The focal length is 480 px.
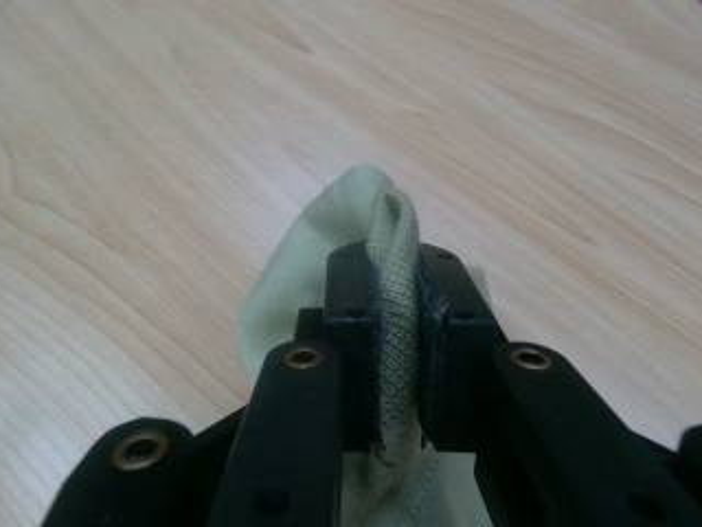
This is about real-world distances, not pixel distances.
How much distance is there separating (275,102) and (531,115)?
13.7 cm

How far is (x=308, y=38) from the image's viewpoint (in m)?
0.273

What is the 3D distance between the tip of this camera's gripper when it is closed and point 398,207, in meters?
0.022

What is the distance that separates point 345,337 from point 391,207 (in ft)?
0.117

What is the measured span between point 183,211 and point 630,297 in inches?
8.15

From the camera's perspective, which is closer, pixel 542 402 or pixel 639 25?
pixel 542 402

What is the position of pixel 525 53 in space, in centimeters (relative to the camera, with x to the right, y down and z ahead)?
(10.1, -12.1, 27.6)

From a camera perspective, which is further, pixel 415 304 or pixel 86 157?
pixel 86 157

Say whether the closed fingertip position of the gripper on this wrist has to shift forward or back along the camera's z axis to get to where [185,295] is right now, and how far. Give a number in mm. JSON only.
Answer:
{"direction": "forward", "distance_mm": 92}

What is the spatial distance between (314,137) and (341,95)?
1.25 inches

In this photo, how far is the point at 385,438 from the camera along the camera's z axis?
0.290 ft

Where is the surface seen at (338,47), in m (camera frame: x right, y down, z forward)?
(-0.007, -0.123, 0.271)

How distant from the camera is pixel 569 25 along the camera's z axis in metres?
0.288

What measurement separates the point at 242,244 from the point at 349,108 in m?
0.095

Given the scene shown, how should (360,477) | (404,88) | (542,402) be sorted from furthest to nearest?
(404,88), (360,477), (542,402)

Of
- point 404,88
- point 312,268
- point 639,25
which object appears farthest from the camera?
point 639,25

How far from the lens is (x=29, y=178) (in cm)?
22.5

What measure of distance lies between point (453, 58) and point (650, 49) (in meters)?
0.119

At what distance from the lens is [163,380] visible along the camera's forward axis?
0.621 ft

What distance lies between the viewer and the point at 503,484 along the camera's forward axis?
70 millimetres

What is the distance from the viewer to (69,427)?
0.592ft

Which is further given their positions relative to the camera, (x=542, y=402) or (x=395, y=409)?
(x=395, y=409)

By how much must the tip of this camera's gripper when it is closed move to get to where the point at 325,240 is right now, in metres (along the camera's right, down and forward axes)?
(-0.015, -0.014, 0.039)

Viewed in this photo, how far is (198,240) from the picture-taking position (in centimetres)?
21.6

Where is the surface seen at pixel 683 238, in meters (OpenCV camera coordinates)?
(0.158, -0.012, 0.228)

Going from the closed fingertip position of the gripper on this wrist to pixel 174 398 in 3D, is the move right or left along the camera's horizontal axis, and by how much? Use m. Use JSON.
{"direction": "left", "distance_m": 0.076}

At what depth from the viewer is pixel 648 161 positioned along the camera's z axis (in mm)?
247
